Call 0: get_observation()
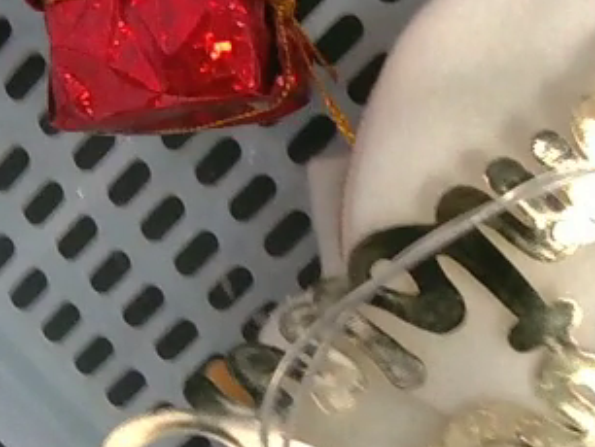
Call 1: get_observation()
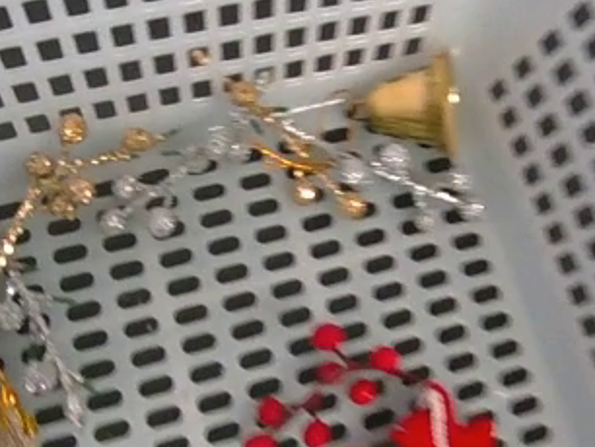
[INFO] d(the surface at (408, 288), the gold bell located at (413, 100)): 2.4 in
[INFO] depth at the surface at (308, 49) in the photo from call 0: 6.0 in
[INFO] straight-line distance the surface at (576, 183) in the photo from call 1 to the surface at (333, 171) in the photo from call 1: 3.0 in
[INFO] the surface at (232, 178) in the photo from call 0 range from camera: 6.3 in
